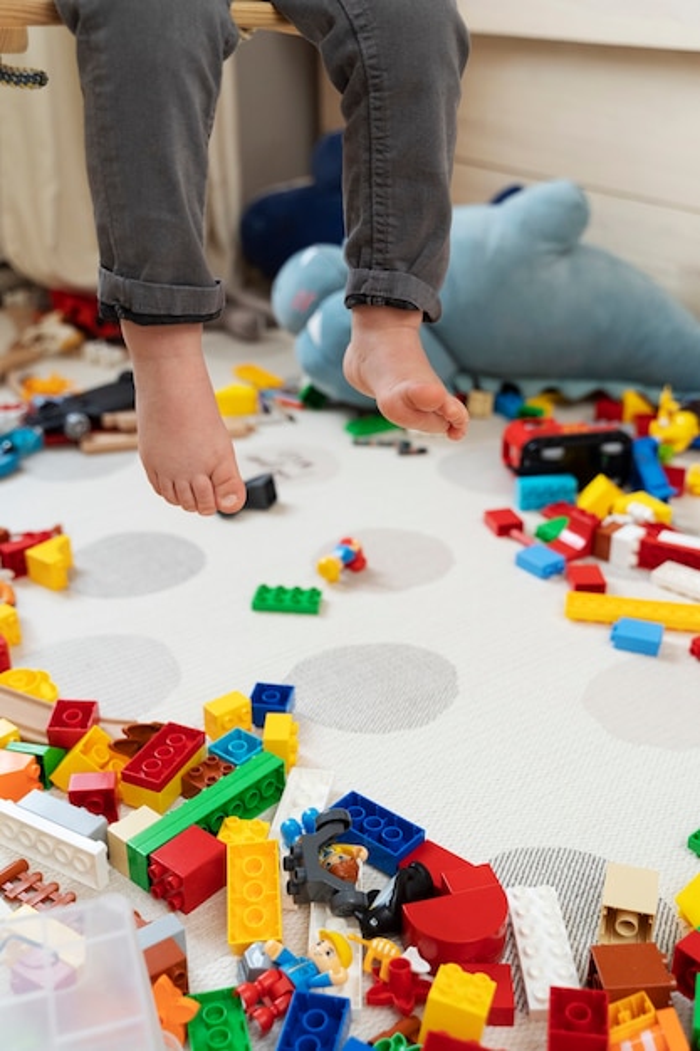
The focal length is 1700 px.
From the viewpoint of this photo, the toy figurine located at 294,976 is 918 millimeters away.
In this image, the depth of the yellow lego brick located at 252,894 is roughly 964 millimeters.
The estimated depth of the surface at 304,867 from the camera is 971 millimeters.
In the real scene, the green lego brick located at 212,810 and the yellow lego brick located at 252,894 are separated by 71 millimeters, point to point.
